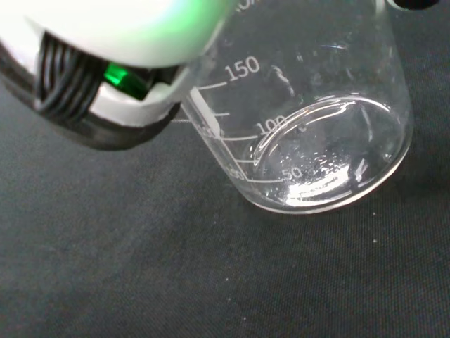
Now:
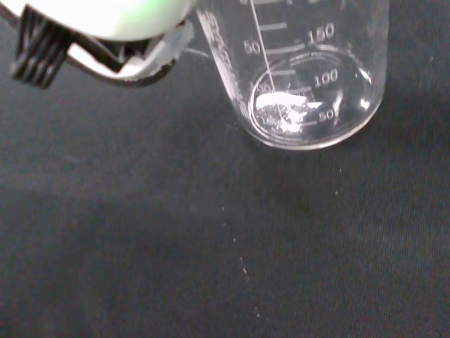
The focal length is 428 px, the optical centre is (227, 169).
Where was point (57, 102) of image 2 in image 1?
[38, 192]
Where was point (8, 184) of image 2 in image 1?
out of view
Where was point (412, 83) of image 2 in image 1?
[434, 112]
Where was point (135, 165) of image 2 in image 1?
[118, 244]
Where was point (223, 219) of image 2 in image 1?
[225, 292]
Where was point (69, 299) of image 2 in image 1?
out of view
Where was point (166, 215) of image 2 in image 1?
[154, 296]
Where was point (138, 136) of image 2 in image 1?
[123, 212]
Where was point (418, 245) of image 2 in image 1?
out of view
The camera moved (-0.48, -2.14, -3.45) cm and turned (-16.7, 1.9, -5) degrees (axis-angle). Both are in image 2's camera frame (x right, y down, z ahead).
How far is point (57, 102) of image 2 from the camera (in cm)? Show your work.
Match in image 1: (38, 192)
Lens distortion: small
Without the rotation = (38, 192) rotated by (16.7, -1.9, 5) degrees = (18, 46)
Disparity in y = 46 − 102 = -56 px
Pixels from centre = 46 − 169 = -123 px
Depth = (focal length × move down − pixels from centre × move ahead) ÷ disparity = (428 × (-2.14) − (-123) × (-3.45)) ÷ (-56) = (-915.92 − 424.35) ÷ (-56) = -1340.27 ÷ (-56) = 23.9 cm
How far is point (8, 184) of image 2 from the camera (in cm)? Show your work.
Match in image 1: out of view, so can't triangulate
Depth ≈ 21.4 cm
